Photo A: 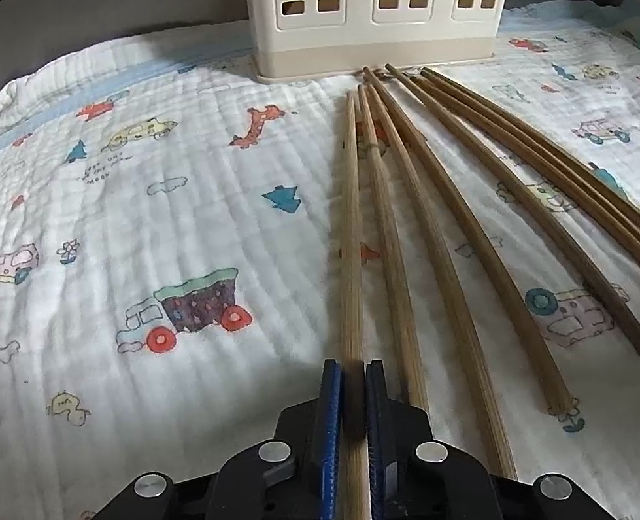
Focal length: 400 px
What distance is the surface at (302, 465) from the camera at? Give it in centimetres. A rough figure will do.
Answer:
8 cm
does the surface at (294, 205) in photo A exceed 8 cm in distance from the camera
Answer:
yes
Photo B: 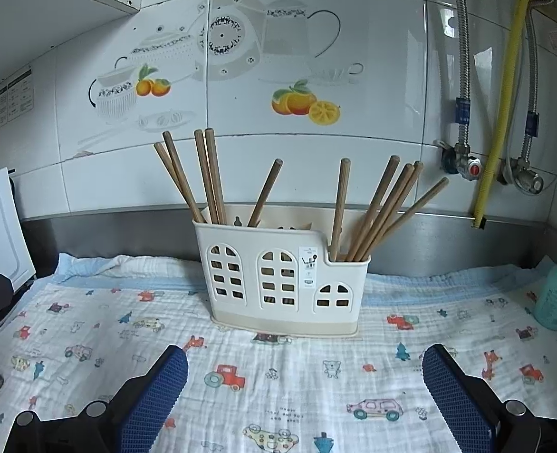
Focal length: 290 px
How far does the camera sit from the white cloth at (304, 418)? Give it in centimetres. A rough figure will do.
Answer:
23 cm
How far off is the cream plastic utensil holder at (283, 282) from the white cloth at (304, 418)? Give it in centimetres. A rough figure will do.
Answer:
15 cm
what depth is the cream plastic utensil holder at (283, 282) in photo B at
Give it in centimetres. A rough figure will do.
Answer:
31 cm
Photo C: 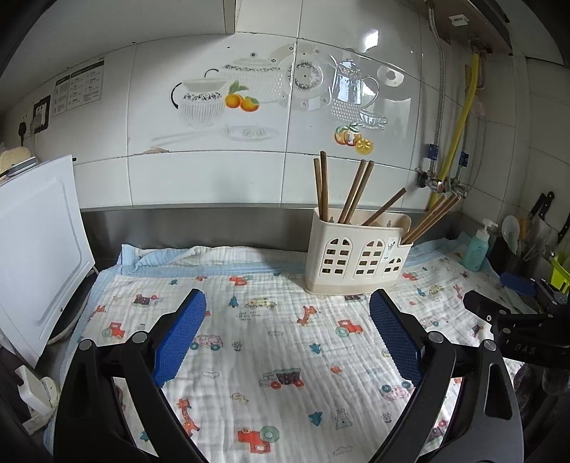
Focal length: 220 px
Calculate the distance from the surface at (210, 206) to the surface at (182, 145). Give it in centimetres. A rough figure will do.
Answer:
13 cm
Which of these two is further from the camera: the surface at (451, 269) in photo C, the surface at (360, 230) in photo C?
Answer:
the surface at (451, 269) in photo C
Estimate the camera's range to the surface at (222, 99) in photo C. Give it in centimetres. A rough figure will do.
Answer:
34 cm
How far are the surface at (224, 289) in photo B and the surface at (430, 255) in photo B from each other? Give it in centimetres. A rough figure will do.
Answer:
34 cm
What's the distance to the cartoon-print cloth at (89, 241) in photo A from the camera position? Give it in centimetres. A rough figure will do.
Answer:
17 cm
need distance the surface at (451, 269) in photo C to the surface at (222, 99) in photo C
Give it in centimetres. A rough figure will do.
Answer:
69 cm
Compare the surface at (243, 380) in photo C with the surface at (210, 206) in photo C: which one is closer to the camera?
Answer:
the surface at (243, 380) in photo C
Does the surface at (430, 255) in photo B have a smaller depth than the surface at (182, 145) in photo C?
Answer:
no
